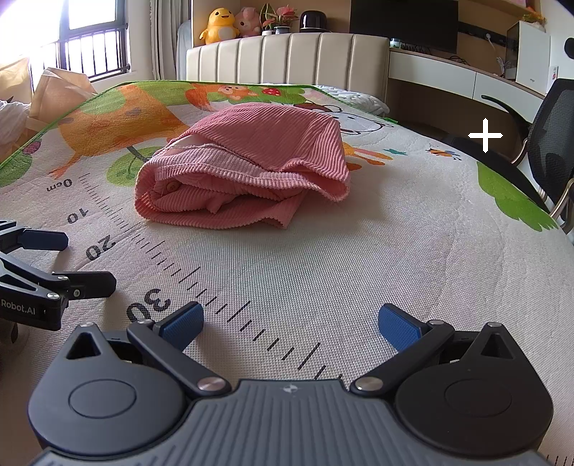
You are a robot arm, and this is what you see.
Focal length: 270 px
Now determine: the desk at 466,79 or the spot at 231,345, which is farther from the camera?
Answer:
The desk at 466,79 is further.
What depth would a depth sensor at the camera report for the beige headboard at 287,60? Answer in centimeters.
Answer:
The beige headboard at 287,60 sits about 130.5 cm away.
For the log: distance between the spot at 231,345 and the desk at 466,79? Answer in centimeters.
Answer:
Just about 142.4 cm.
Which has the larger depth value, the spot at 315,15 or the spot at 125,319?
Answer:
I'd go with the spot at 315,15.
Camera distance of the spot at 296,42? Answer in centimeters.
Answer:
Roughly 120.7 cm.
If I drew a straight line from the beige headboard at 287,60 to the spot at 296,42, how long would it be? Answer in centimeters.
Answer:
Just about 13.4 cm.
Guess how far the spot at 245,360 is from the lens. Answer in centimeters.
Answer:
The spot at 245,360 sits about 13.2 cm away.
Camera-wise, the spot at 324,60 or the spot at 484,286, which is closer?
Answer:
The spot at 484,286, it seems.
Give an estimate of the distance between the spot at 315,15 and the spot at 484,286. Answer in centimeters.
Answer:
It's about 216.2 cm.
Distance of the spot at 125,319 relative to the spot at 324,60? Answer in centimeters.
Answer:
Close to 146.9 cm.
